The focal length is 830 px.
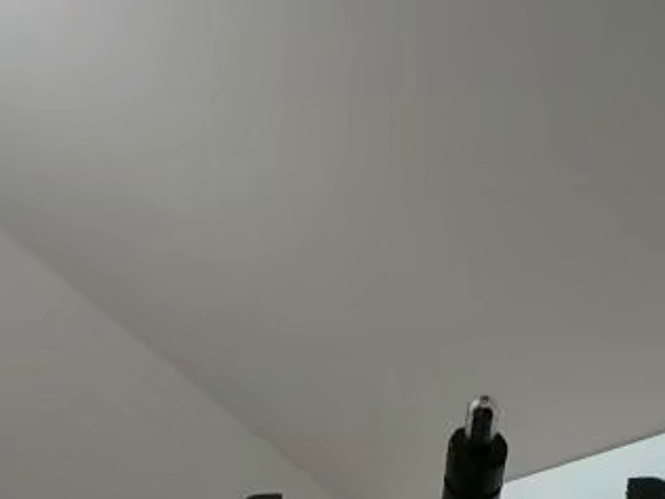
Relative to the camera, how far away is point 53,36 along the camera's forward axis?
72.8cm

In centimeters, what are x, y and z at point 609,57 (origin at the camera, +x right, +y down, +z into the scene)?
(15.8, -11.0, 46.1)

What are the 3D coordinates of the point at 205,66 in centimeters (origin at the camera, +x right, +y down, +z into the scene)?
(-9.5, -14.0, 65.4)

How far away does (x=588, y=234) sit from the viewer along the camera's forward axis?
560mm

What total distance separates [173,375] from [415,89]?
0.612 metres

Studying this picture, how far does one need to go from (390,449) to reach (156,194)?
38.1cm

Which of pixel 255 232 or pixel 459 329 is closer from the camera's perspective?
pixel 459 329

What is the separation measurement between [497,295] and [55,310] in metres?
0.583

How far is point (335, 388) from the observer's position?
35.53 inches

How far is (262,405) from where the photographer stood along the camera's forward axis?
102.9cm

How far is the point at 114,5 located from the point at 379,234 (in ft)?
0.884

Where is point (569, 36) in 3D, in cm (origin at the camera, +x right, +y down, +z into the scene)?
(13.6, -12.3, 46.7)

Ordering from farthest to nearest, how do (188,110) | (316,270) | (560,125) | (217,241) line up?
(217,241) > (316,270) > (188,110) > (560,125)

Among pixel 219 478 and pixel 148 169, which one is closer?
pixel 148 169

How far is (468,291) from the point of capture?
672 millimetres

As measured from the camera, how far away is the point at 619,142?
0.495m

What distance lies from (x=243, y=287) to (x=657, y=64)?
1.664ft

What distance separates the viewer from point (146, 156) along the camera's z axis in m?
0.781

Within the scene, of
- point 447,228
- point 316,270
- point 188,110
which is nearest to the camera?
point 447,228

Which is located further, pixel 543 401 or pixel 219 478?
pixel 219 478

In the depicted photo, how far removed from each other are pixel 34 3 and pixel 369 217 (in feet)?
1.065

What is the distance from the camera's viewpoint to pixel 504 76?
0.510 meters

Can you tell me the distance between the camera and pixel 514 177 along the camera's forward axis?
56.3 cm
